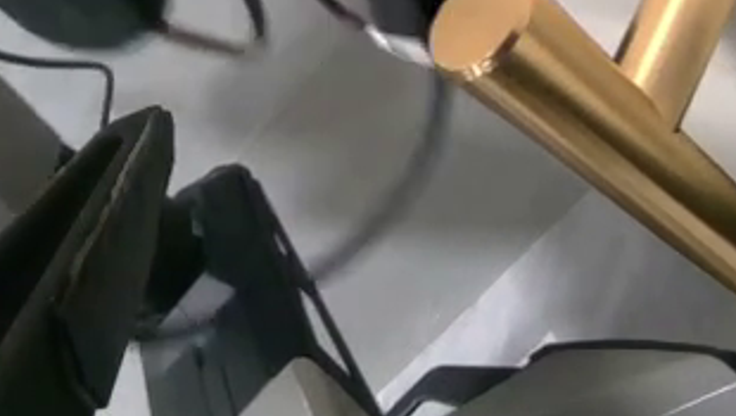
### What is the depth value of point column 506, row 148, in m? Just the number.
0.854

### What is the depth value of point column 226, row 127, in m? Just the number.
0.753

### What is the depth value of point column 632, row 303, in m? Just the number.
0.871

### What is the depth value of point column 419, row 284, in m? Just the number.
0.977

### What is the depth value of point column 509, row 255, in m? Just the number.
0.977

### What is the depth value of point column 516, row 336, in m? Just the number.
0.981

